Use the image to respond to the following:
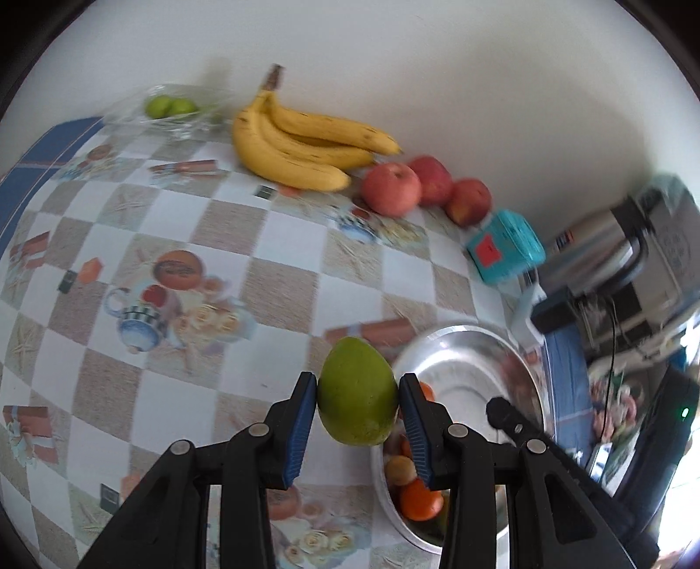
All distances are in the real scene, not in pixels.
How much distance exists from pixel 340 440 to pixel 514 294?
0.385 m

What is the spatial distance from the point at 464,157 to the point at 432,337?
13.33 inches

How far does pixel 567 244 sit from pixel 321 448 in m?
0.489

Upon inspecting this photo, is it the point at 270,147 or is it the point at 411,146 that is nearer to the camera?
the point at 270,147

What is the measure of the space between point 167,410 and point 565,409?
1.726 ft

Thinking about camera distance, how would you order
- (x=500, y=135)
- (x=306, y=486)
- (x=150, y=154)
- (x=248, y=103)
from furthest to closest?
(x=500, y=135), (x=248, y=103), (x=150, y=154), (x=306, y=486)

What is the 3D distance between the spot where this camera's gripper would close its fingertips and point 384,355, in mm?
119

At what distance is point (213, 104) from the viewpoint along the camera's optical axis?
25.6cm

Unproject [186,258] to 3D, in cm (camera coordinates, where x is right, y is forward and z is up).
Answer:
(-15.6, 21.1, 4.6)

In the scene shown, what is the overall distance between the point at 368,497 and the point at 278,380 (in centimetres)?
12.4

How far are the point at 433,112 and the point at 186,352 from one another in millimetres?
442

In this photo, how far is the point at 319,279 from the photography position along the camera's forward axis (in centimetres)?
25.3

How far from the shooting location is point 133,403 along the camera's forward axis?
0.146 meters

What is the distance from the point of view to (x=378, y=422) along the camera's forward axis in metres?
0.109

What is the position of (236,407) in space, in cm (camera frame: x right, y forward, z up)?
(-9.0, 18.1, -7.5)

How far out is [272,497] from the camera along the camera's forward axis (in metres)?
0.159

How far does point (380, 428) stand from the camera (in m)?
0.110

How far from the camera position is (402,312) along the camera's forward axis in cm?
27.4

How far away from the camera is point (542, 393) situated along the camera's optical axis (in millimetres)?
312

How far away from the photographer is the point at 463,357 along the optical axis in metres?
0.275

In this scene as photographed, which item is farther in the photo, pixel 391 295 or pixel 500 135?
pixel 500 135

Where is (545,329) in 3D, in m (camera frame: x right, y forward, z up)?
(0.267, 0.307, -0.030)

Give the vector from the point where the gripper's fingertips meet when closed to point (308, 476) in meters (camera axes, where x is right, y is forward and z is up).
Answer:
(-0.036, 0.046, -0.095)

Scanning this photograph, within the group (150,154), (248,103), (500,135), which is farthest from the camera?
(500,135)

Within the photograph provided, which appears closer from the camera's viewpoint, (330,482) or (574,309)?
(330,482)

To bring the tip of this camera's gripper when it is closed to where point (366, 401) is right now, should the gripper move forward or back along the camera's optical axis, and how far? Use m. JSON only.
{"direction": "back", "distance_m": 0.022}

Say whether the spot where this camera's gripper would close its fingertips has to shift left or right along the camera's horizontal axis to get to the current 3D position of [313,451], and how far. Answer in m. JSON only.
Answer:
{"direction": "left", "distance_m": 0.032}
